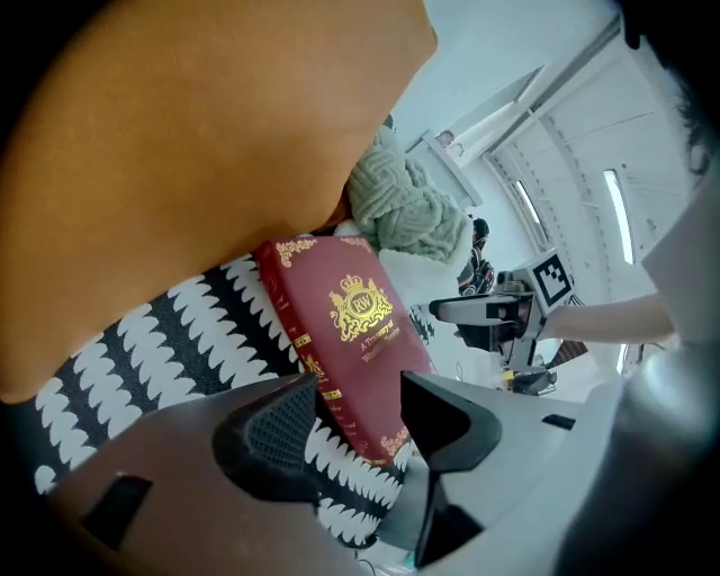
Camera distance of the book located at (x=354, y=326), in cm? Just the number.

19.4

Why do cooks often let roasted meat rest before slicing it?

Resting helps the meat keep more of its juices when it is cut.

Is the surface at (x=377, y=261) farther from the camera than the surface at (x=378, y=316), or is it the other way around?

surface at (x=377, y=261)

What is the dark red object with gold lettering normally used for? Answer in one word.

Reading

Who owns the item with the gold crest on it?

Can't tell from the photo

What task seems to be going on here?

Gripping or moving a book

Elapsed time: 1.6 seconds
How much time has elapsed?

The elapsed time is 1.6 seconds.

